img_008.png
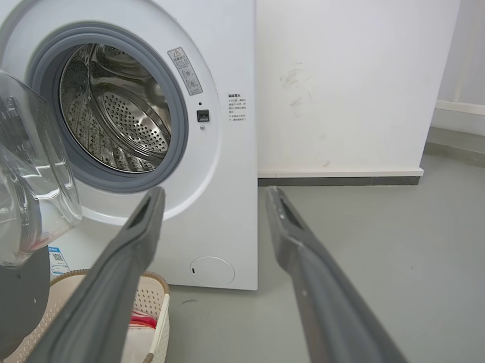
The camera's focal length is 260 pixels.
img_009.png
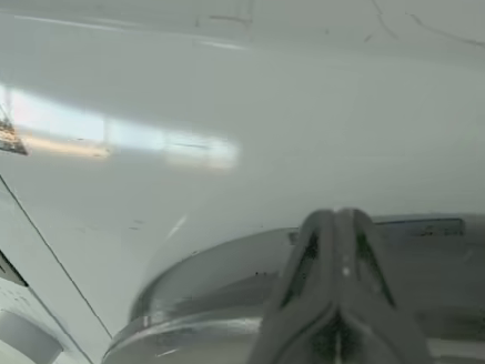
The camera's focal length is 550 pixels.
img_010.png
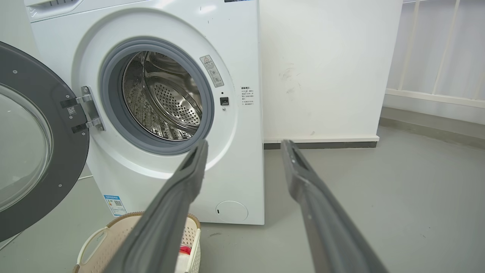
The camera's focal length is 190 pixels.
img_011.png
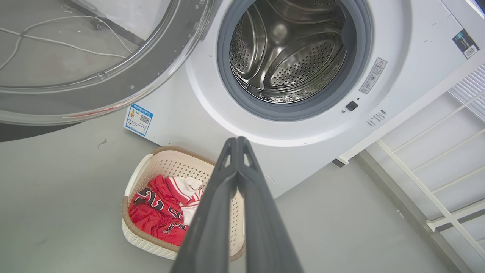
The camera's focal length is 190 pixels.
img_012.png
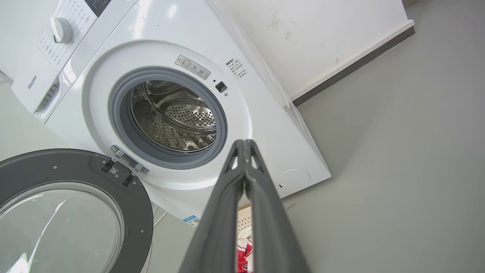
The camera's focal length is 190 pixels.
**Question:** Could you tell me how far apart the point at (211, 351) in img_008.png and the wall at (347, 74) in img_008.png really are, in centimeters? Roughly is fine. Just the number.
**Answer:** 97

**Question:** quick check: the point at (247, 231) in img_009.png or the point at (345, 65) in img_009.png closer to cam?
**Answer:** point at (345, 65) in img_009.png

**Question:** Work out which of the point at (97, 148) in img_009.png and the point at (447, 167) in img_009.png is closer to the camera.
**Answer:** point at (447, 167) in img_009.png

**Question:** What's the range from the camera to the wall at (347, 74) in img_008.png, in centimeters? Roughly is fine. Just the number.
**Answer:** 96

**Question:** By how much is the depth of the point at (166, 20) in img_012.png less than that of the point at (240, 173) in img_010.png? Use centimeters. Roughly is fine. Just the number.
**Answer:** 19

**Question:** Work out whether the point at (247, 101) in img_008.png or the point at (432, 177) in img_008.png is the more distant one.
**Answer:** point at (432, 177) in img_008.png

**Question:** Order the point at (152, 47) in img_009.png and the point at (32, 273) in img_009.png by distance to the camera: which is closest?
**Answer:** point at (152, 47) in img_009.png

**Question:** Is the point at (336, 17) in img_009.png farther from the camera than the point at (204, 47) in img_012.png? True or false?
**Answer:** false

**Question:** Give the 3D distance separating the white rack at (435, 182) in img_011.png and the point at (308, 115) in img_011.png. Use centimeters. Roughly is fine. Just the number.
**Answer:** 153

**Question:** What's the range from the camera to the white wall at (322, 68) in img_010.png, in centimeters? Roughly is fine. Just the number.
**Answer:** 97

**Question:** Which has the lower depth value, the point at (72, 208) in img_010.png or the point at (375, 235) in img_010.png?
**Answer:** point at (375, 235) in img_010.png

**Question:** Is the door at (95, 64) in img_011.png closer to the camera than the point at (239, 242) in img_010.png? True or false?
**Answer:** true

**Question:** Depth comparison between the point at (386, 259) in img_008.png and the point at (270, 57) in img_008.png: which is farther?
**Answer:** point at (270, 57) in img_008.png

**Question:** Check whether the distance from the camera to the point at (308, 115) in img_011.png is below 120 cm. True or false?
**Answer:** true

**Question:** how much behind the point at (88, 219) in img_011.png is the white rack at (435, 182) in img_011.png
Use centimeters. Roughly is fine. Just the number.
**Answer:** 86

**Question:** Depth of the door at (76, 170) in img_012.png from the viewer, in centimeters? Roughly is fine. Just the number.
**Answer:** 50

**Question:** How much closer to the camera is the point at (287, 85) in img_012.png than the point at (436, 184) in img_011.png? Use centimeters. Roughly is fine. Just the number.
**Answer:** 23

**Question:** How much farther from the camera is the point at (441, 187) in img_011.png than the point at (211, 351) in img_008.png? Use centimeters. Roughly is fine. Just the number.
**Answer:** 70

